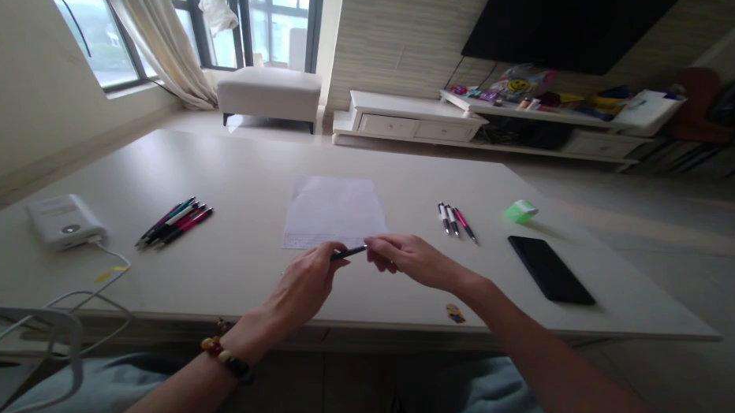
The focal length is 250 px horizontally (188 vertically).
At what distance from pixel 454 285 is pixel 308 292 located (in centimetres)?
15.3

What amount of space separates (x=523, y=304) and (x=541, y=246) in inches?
7.08

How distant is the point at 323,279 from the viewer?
29.1 centimetres

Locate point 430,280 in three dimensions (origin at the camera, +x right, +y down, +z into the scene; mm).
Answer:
(64, 103, 283)

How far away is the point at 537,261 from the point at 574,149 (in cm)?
221.6

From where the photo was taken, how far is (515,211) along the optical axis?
25.13 inches

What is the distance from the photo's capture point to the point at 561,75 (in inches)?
75.42

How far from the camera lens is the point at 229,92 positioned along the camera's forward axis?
4.628ft

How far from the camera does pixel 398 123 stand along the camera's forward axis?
1.62 m

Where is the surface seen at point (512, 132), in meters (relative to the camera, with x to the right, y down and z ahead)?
(1.070, -0.742, 2.003)

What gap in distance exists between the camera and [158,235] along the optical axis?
38.2 centimetres

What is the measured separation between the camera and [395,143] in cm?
198.5

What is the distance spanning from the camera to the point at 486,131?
1928 mm

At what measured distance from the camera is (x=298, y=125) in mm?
1894

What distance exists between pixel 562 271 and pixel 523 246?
0.254 feet

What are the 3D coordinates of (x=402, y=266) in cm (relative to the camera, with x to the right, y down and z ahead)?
(3.7, 8.8, 29.0)
